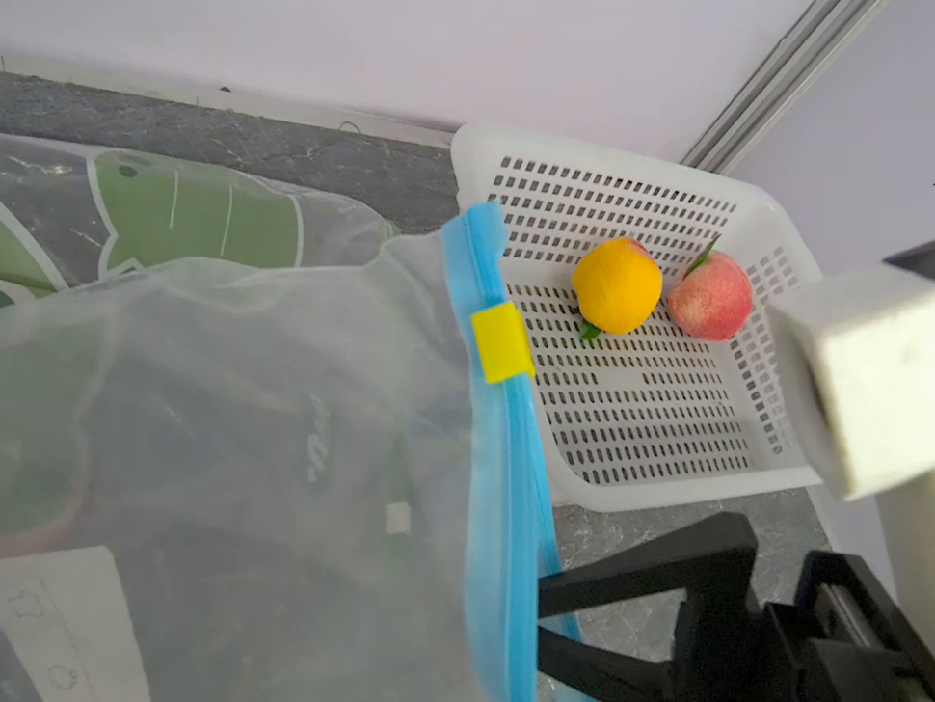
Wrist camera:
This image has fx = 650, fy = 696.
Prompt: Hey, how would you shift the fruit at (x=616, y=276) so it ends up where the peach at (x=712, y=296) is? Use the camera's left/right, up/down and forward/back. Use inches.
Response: 3.6 right; 0.1 down; 2.1 forward

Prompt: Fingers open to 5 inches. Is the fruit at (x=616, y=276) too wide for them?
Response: no

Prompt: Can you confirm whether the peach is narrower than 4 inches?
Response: yes

